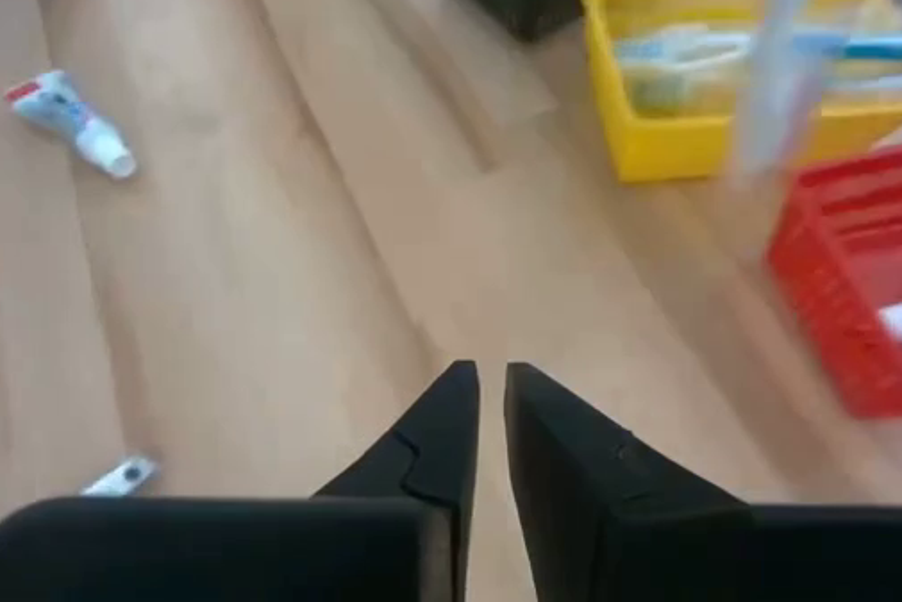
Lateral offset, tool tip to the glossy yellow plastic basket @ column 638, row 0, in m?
right 0.097m
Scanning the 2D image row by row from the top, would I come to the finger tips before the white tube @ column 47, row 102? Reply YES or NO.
NO
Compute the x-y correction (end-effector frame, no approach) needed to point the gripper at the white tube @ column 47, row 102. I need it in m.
left 0.236m; up 0.038m
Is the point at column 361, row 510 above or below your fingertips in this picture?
below
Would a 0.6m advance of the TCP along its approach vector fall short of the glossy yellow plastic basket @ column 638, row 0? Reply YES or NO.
NO
